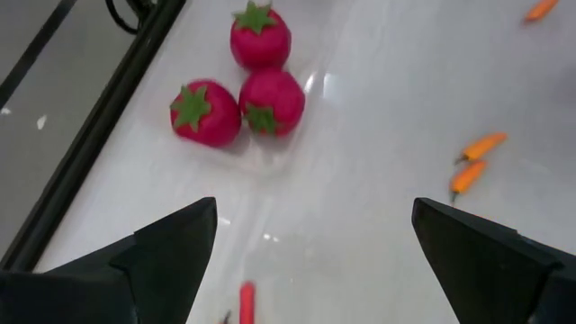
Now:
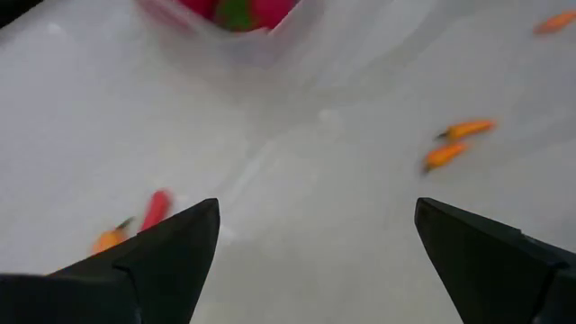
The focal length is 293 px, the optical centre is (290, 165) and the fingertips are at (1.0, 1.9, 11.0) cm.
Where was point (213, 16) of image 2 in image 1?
[240, 126]
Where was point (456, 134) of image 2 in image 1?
[474, 156]
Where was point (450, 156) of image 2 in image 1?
[473, 178]
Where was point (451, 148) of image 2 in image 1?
[472, 170]
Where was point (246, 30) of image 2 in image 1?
[270, 131]
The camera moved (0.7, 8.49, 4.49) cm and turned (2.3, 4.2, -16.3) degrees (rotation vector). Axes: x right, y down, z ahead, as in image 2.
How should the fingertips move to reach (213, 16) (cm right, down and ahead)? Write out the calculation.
In image 1: (240, 126)
Lens distortion: small
Without the rotation = (240, 126) rotated by (-2.3, -4.2, 16.3) degrees = (230, 122)
Parallax in y = 122 - 16 = 106 px
Pixels from centre = 122 - 165 = -43 px
Depth = (focal length * move down - pixels from centre * move ahead) / parallax = (293 * 8.49 - (-43) * 4.49) / 106 = (2487.57 - (-193.07)) / 106 = 2680.64 / 106 = 25.3 cm
Right of the camera = (x - centre x) * depth / focal length = (213 - 290) * 25.3 / 293 = -6.6 cm
Down from the camera = (y - centre y) * depth / focal length = (16 - 165) * 25.3 / 293 = -12.9 cm
From the fingertips = (right, down, depth) - fingertips = (-6.6, -12.9, 25.3) - (1.0, 1.9, 11.0) = (-7.6, -14.8, 14.3) cm
Would closing now pinch that exact spot? no
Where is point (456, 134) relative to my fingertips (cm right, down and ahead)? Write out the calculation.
In image 1: (474, 156)
Lens distortion: small
Without the rotation = (474, 156) rotated by (-2.3, -4.2, 16.3) degrees = (440, 215)
Parallax in y = 215 - 134 = 81 px
Pixels from centre = 215 - 165 = 50 px
Depth = (focal length * move down - pixels from centre * move ahead) / parallax = (293 * 8.49 - 50 * 4.49) / 81 = (2487.57 - 224.5) / 81 = 2263.07 / 81 = 27.9 cm
Right of the camera ~ 16.0 cm
Down from the camera ~ -3.0 cm
From the fingertips = (right, down, depth) - fingertips = (16.0, -3.0, 27.9) - (1.0, 1.9, 11.0) = (15.0, -4.9, 16.9) cm
Would closing now pinch that exact spot? no
